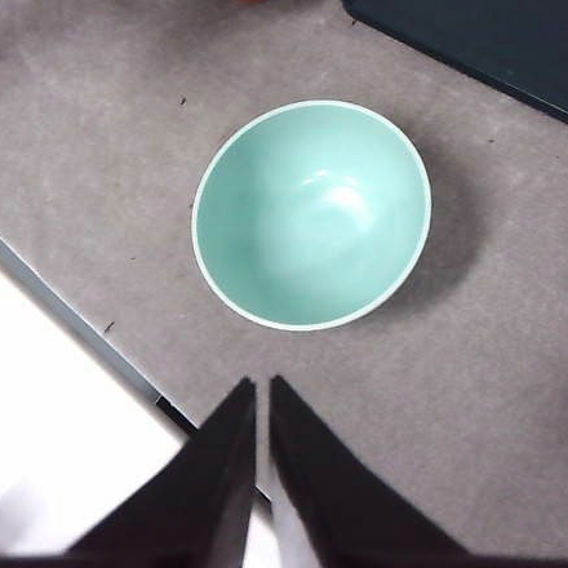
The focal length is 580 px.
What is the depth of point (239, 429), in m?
0.097
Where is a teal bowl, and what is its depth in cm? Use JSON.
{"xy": [310, 209], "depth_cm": 34.0}
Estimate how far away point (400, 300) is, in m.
0.315
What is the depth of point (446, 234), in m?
0.317
